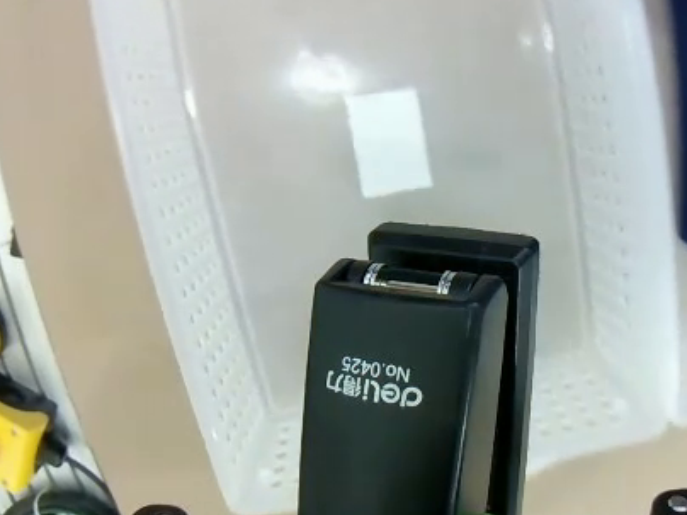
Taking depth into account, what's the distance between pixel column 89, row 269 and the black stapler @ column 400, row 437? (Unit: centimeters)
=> 28.7
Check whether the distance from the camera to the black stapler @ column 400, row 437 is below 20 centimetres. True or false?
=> True
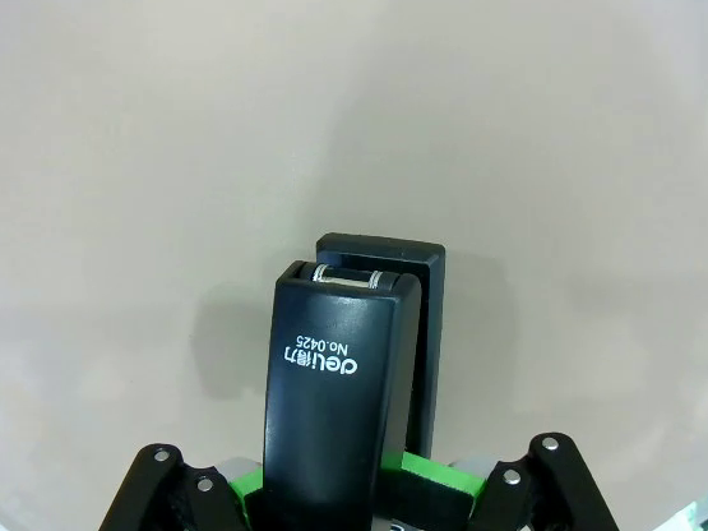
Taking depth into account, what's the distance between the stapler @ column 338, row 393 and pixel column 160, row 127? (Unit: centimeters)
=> 9.4
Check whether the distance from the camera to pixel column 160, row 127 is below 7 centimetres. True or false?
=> False
